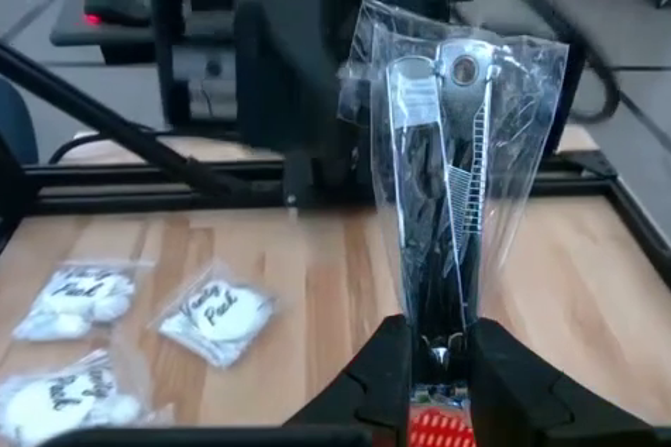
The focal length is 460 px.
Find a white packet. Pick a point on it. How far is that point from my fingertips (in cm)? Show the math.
Where the fingertips would meet: pixel (440, 334), depth ≈ 10.9 cm
White packet: pixel (217, 315), depth ≈ 42.7 cm
Forward = object depth - fingertip depth = 42.7 - 10.9 = 31.8 cm
Right of the fingertips ≈ -17.7 cm
Down from the fingertips ≈ 3.6 cm
Straight-line distance = √(forward² + right² + down²) = √(31.8² + (-17.7)² + 3.6²) = 36.6 cm
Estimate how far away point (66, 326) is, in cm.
40.6
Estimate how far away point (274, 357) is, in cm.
42.0
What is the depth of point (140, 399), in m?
0.377
